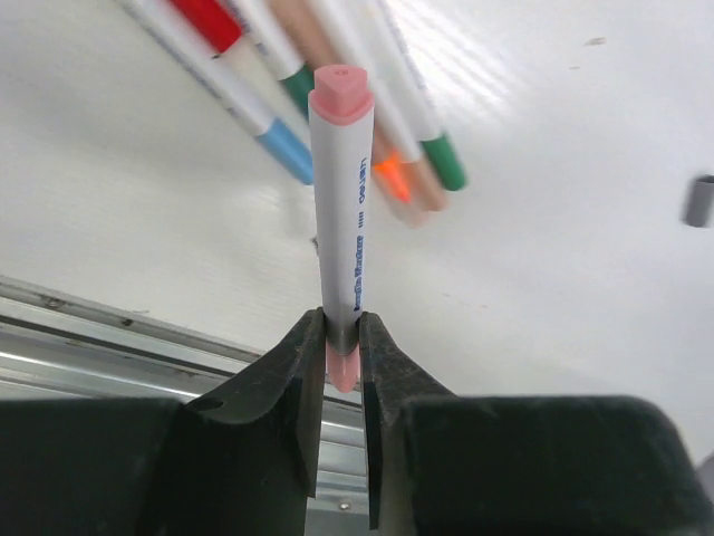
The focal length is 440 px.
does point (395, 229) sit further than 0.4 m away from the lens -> no
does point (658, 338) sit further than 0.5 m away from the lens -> no
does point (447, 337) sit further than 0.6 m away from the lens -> no
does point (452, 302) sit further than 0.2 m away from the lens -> yes
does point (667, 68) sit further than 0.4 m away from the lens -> no
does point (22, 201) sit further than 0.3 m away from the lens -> no
